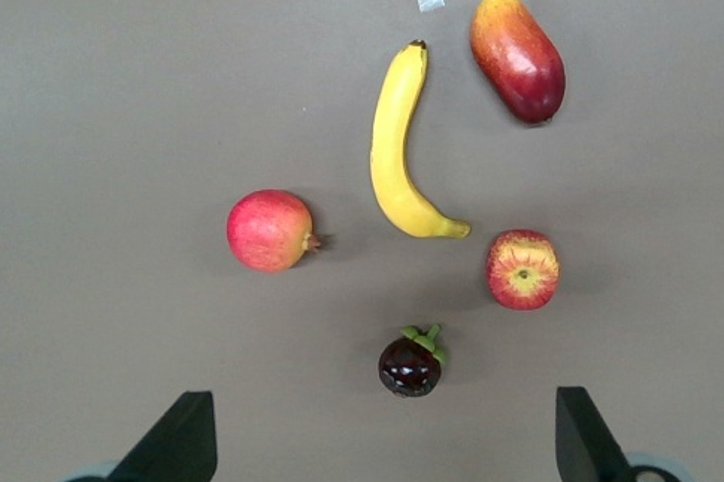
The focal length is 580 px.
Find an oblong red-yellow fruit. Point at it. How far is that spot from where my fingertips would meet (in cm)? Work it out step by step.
Where the fingertips would meet: pixel (389, 402), depth: about 16.4 cm
Oblong red-yellow fruit: pixel (515, 54), depth: about 49.1 cm
Forward = object depth - fingertip depth = 49.1 - 16.4 = 32.7 cm
Right of the fingertips: about 8.7 cm
Down from the fingertips: about -17.2 cm
Total distance = sqrt(forward^2 + right^2 + down^2) = sqrt(32.7^2 + 8.7^2 + (-17.2)^2) = 38.0 cm
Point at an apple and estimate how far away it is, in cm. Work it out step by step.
Position in the image: (521, 258)
Edge pixels: (523, 229), (523, 309)
Size in pixels = 309 - 229 = 80 px
Actual size: about 7.3 cm
Depth = focal length * actual size / size in pixels = 580 * 7.3 / 80 = 52.9 cm
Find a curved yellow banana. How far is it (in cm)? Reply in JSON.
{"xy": [402, 203], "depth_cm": 53.9}
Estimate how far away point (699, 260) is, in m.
0.56
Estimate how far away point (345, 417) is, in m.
0.61
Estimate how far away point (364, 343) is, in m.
0.60
